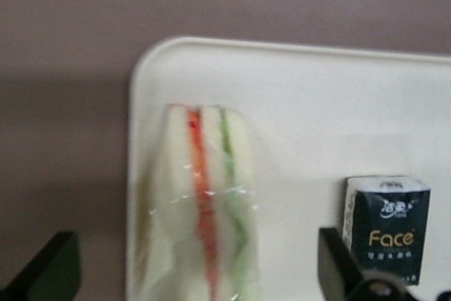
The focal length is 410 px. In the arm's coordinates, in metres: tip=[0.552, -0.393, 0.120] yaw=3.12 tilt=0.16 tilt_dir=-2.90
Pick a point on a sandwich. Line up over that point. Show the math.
Sandwich: pixel (203, 234)
Where the gripper would land: (212, 178)
Gap right in the image ≈ -0.006 m
Gap up in the image ≈ -0.027 m
Image right, in the arm's axes = (cos(yaw), sin(yaw)) = (cos(3.12), sin(3.12)) = (-1.000, 0.022)
Image up, in the arm's axes = (-sin(yaw), cos(yaw)) = (-0.022, -1.000)
Move = gap right × image right + gap up × image up = -0.006 × (-1.000, 0.022) + (-0.027) × (-0.022, -1.000) = (0.007, 0.027) m
Target = tip + move = (0.552, -0.393) + (0.007, 0.027) = (0.559, -0.366) m
Distance to move = √(0.007² + 0.027²) = 0.028 m
Lined up to begin with (within 0.02 m)? 0.028 ≥ 0.02, so no
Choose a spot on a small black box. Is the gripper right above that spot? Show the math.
Small black box: pixel (386, 227)
Where the gripper would land: (212, 178)
Gap right in the image ≈ 0.115 m
Gap up in the image ≈ -0.047 m
Image right, in the arm's axes = (cos(yaw), sin(yaw)) = (cos(3.12), sin(3.12)) = (-1.000, 0.022)
Image up, in the arm's axes = (-sin(yaw), cos(yaw)) = (-0.022, -1.000)
Move = gap right × image right + gap up × image up = 0.115 × (-1.000, 0.022) + (-0.047) × (-0.022, -1.000) = (-0.114, 0.050) m
Target = tip + move = (0.552, -0.393) + (-0.114, 0.050) = (0.438, -0.343) m
Distance to move = √((-0.114)² + 0.050²) = 0.124 m
Lined up (within 0.02 m)? 0.124 ≥ 0.02, so no
